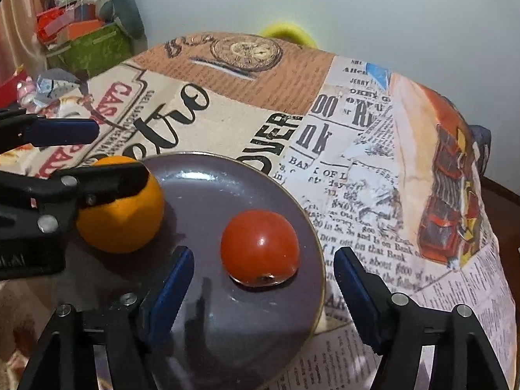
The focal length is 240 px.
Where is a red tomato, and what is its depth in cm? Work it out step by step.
Location: (259, 249)
Edge pixels: (220, 248), (299, 248)
Apparent size = 299 - 220 = 79 px
True size ≈ 4.6 cm
Depth = focal length × true size / apparent size = 240 × 4.6 / 79 = 14.0 cm
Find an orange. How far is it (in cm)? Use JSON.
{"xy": [121, 226], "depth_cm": 12.2}
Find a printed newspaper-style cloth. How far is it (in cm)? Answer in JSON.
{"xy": [378, 163], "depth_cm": 23.4}
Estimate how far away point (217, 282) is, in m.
0.150
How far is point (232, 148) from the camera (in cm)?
25.4
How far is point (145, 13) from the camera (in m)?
1.005
